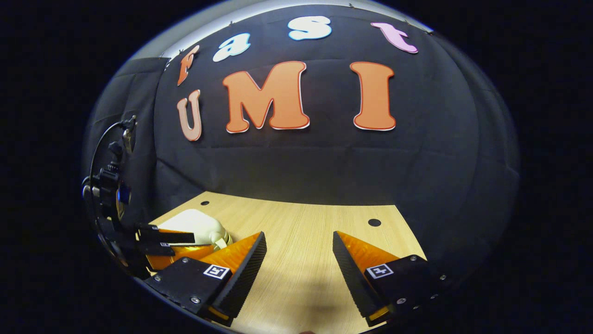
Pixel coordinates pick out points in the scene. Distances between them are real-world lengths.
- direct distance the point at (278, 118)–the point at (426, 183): 75 cm
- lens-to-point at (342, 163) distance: 58 cm
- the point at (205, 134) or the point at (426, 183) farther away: the point at (205, 134)
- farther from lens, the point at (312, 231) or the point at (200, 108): the point at (200, 108)
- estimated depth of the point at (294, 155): 61 cm
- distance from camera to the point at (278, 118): 55 cm
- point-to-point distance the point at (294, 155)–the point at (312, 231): 35 cm
